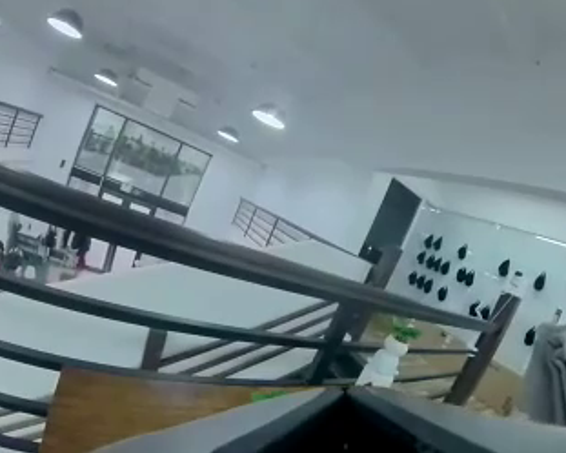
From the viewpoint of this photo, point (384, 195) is 3.9 meters away.
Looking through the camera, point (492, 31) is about 1.9 meters away.
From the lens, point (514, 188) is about 1.9 meters away.
